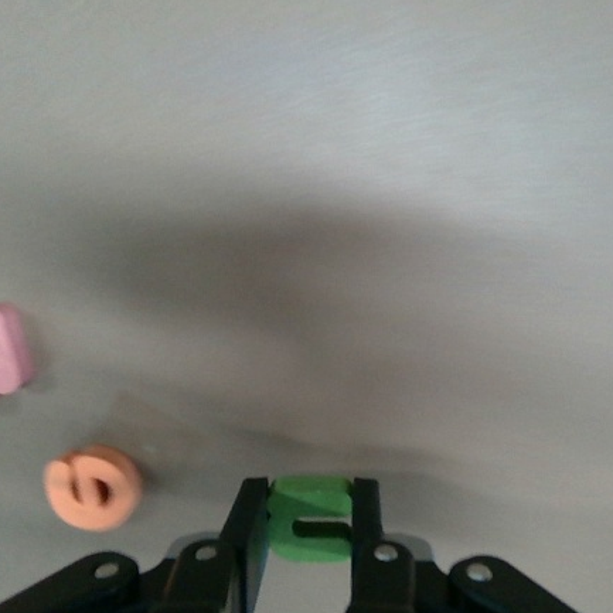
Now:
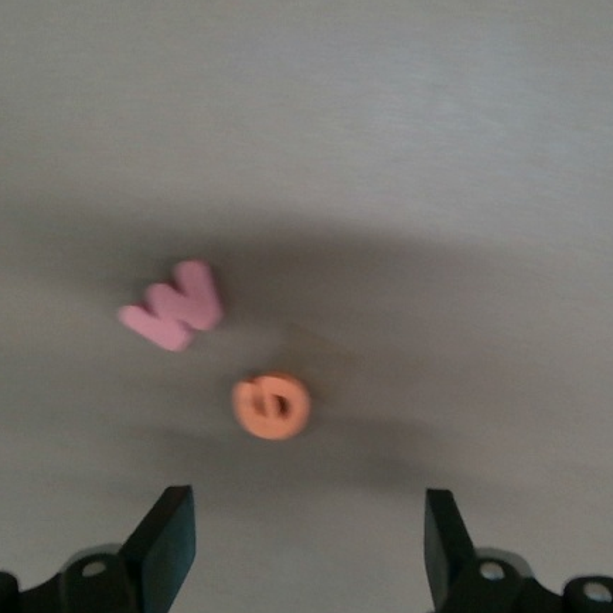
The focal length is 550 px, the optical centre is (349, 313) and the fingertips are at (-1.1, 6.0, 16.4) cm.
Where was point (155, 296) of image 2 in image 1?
out of view
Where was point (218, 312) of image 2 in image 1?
[27, 372]
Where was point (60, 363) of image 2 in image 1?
out of view
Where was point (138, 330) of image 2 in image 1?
out of view
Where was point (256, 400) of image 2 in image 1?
[72, 483]
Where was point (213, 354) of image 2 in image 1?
[21, 421]
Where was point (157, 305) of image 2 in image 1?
out of view
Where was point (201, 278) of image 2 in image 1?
[5, 330]
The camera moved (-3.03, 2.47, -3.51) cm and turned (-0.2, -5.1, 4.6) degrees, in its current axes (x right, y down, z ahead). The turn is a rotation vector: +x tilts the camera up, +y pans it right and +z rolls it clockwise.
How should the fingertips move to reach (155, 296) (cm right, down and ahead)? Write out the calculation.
In image 1: out of view, so can't triangulate
Depth by eye ≈ 20.1 cm
Right of the camera = (x − centre x) × depth / focal length = (155 − 349) × 20.1 / 550 = -7.1 cm
Down from the camera = (y − centre y) × depth / focal length = (296 − 313) × 20.1 / 550 = -0.6 cm
Offset = (right, down, depth) − fingertips = (-7.1, -0.6, 20.1) − (-1.1, 6.0, 16.4) = (-6.0, -6.6, 3.7) cm
Between the fingers? no
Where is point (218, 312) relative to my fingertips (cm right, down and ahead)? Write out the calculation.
In image 1: (27, 372)
Lens distortion: small
With the camera's turn undone = (27, 372) rotated by (0.2, 5.1, -4.6) degrees = (95, 390)
Shift in x = 95 − 218 = -123 px
Pixels from centre = 95 − 349 = -254 px
Depth = (focal length × move right − pixels from centre × move ahead) / shift = (550 × (-3.03) − (-254) × (-3.51)) / (-123) = (-1666.5 − 891.54) / (-123) = -2558.04 / (-123) = 20.8 cm
Right of the camera = (x − centre x) × depth / focal length = (218 − 349) × 20.8 / 550 = -5.0 cm
Down from the camera = (y − centre y) × depth / focal length = (312 − 313) × 20.8 / 550 = 0.0 cm
Offset = (right, down, depth) − fingertips = (-5.0, 0.0, 20.8) − (-1.1, 6.0, 16.4) = (-3.9, -6.0, 4.4) cm
Between the fingers? no
